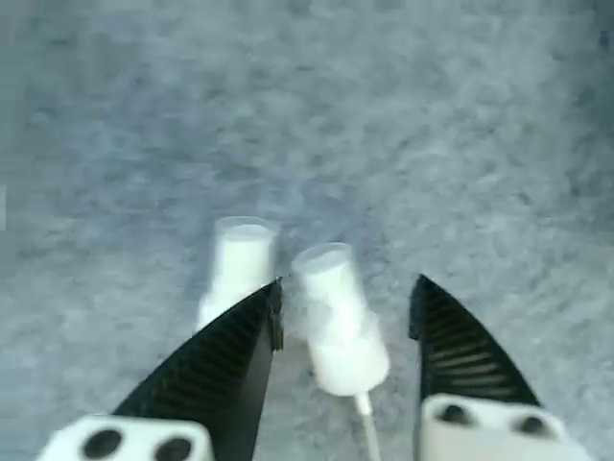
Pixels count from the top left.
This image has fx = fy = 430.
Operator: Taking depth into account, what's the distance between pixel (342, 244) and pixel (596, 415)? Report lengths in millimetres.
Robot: 113 millimetres
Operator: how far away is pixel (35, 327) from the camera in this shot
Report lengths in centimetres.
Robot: 14.6 centimetres
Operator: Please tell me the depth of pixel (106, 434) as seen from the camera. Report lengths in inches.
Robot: 2.9 inches
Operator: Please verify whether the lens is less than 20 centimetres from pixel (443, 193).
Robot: yes
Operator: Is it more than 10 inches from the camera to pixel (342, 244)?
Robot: no
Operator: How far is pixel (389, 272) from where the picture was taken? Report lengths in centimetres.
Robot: 13.4 centimetres
